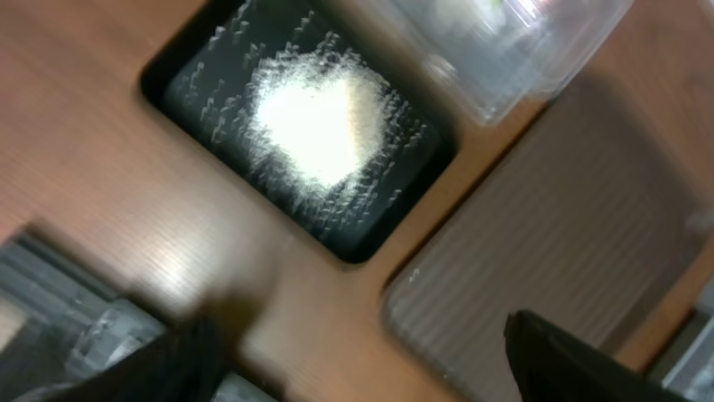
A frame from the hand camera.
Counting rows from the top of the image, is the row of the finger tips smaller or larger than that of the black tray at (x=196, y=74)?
larger
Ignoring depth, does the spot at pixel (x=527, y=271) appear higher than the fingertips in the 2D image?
yes
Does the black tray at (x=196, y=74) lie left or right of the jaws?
left
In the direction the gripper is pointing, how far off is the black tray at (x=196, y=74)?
11.9 in
